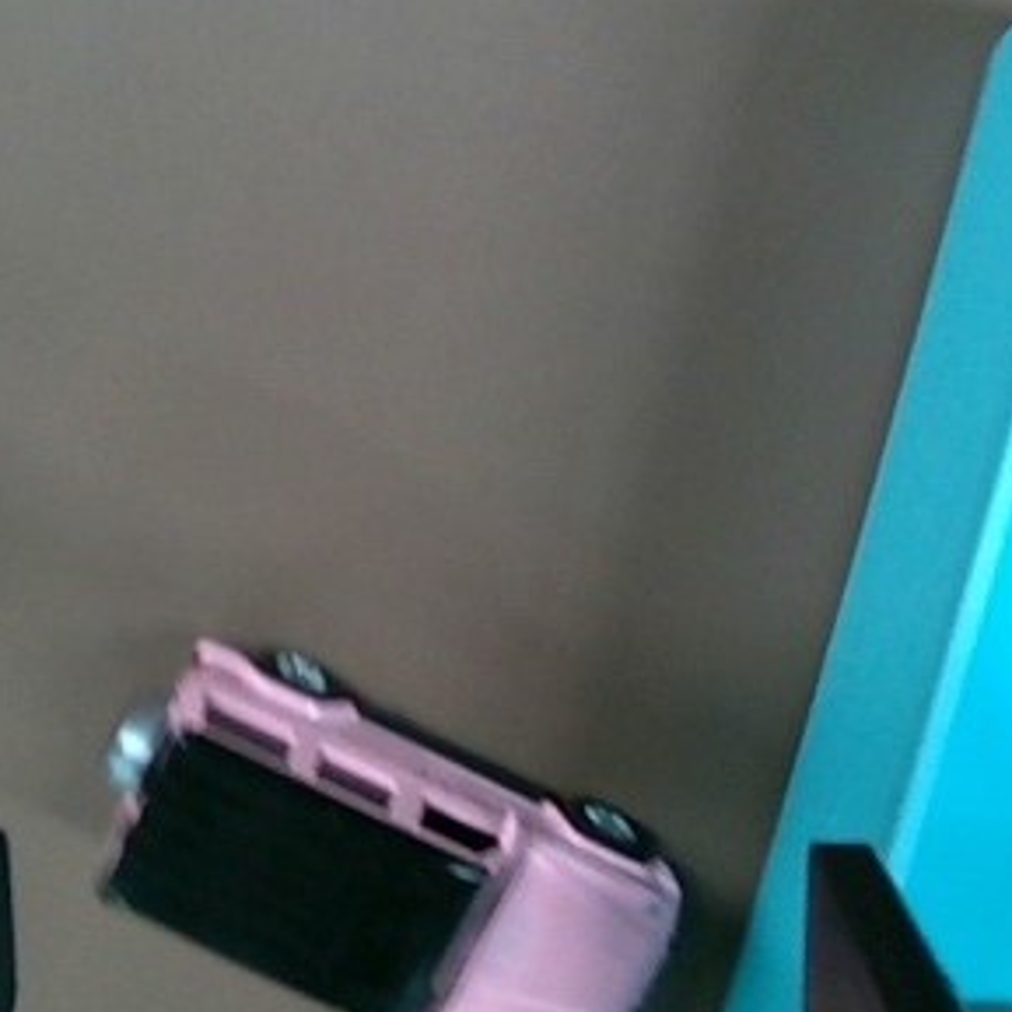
object width the pink jeep toy at (334, 845): 5.9 centimetres
the pink jeep toy at (334, 845) maximum length: 13.0 centimetres
